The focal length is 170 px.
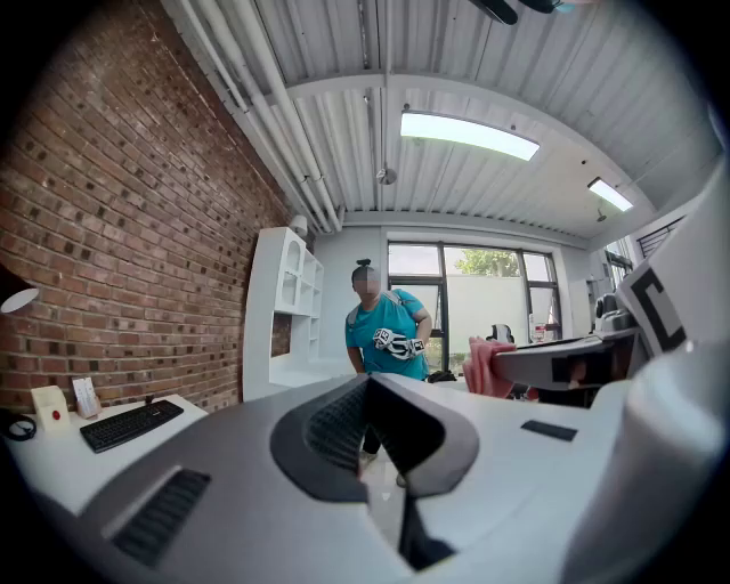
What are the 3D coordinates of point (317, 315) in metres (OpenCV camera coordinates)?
(-0.609, 0.313, 2.107)

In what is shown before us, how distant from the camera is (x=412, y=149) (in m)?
1.518

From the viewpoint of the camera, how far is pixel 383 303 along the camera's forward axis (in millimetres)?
1192

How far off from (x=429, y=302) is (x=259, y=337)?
2410 mm

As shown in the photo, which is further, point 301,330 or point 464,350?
point 464,350

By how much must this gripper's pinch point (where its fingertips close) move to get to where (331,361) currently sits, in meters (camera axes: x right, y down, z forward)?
(-0.442, 0.829, 1.930)

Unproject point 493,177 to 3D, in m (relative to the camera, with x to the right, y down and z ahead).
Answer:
(1.666, -1.487, 1.707)

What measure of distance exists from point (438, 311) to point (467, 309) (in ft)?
1.753

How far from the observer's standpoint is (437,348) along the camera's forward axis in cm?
252.3

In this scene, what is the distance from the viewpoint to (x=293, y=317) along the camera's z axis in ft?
6.150

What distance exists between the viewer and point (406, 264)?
2.805 meters

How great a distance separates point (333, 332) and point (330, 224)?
1.574m

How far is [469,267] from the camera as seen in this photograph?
2.826 metres

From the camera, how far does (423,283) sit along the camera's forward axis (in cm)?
272.4

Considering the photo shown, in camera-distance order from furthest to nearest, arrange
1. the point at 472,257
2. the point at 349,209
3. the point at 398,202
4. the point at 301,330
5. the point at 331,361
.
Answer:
the point at 472,257, the point at 349,209, the point at 398,202, the point at 331,361, the point at 301,330

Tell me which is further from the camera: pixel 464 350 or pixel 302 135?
pixel 464 350

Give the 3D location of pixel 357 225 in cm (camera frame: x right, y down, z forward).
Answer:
(-13.6, -104.8, 265.5)

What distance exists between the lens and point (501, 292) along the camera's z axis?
106.95 inches

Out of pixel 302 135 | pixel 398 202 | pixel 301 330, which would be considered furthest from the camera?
pixel 398 202

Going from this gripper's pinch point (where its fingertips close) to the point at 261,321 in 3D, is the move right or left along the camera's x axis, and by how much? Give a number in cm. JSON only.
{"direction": "left", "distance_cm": 75.5}

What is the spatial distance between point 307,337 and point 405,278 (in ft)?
5.663

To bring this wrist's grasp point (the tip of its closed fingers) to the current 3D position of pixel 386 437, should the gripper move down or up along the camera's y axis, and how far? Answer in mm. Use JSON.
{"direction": "down", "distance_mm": 31}

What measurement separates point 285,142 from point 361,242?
172.3 cm

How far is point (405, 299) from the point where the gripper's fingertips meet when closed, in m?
1.105

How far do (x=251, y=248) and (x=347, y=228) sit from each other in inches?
66.20

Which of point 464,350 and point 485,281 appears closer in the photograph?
point 464,350

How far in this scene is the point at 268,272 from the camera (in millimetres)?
1194
